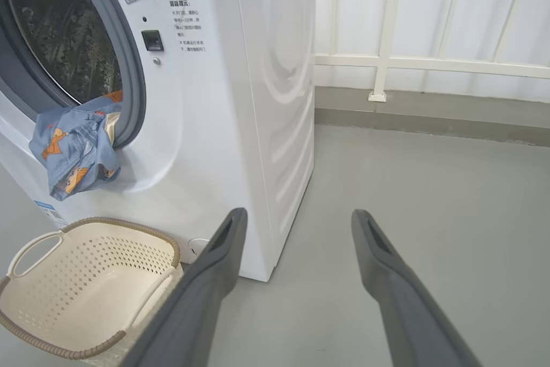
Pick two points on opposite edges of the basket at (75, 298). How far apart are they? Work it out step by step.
True span ≈ 23.0 cm
Opposite edges: (41, 349), (128, 222)
Span in pixels = √((128 - 41)² + (349 - 222)²) = 154 px
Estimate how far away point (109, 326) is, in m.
0.484
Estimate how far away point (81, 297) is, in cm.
52.8
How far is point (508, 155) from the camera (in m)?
0.804
